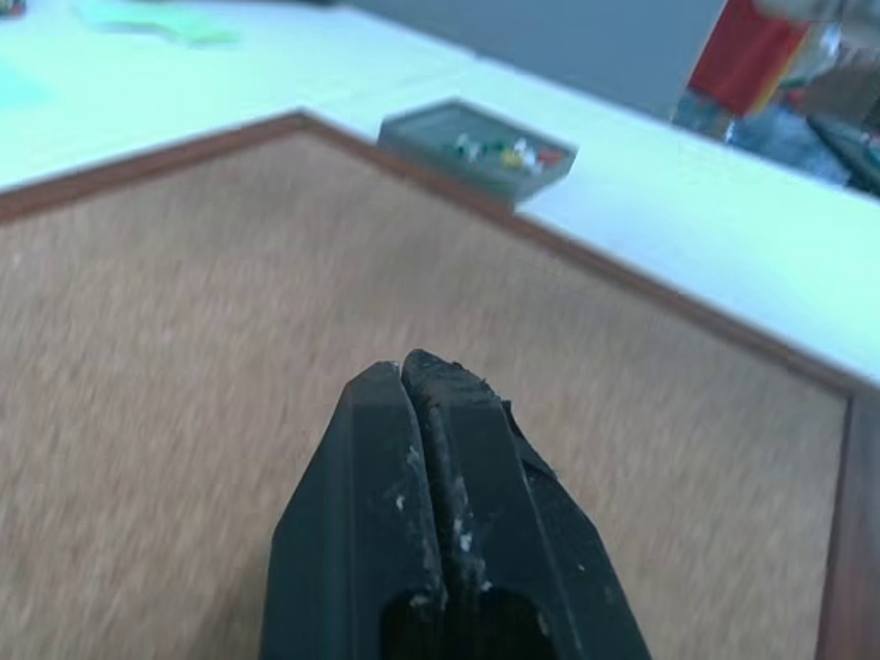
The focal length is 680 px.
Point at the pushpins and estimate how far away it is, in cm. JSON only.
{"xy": [498, 153], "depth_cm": 39.2}
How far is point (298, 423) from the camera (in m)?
0.180
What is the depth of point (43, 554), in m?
0.137
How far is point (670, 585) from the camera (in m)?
0.160
